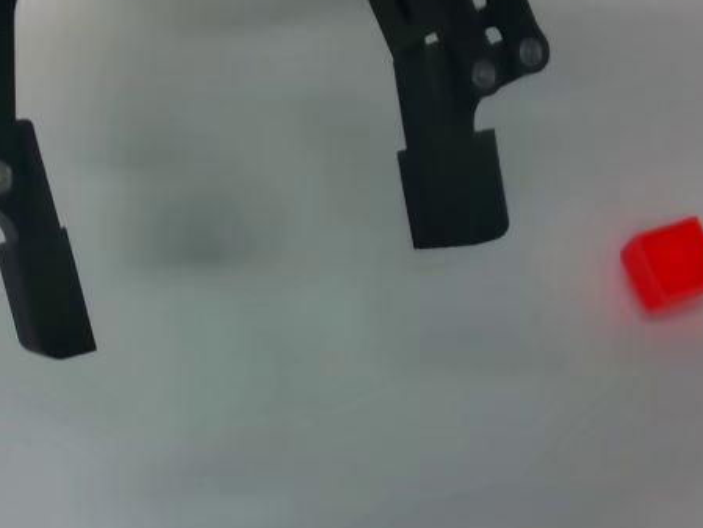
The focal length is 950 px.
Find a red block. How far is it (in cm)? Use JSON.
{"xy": [670, 267], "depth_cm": 21.1}
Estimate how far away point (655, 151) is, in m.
0.233
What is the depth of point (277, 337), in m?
0.219
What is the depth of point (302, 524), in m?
0.206
